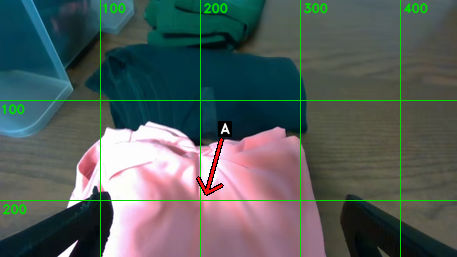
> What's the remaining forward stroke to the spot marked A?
5.5 cm.
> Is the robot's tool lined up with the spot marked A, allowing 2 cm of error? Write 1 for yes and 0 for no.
0
